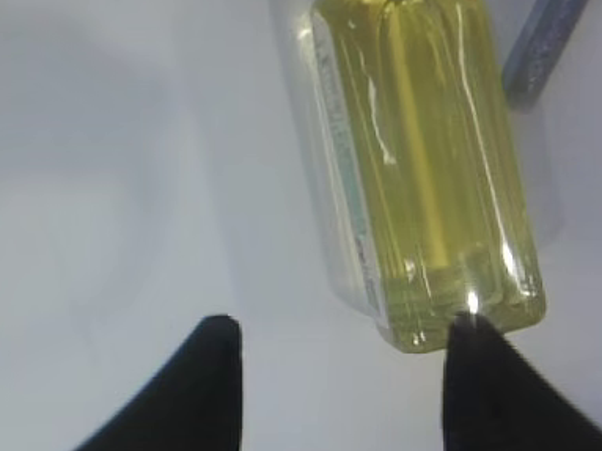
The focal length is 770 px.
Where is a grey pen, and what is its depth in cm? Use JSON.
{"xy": [528, 68], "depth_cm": 32.7}
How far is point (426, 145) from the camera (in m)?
0.270
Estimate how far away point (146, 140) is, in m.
0.315
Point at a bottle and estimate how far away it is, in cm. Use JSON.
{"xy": [400, 18], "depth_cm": 26.7}
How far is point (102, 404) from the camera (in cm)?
31.3
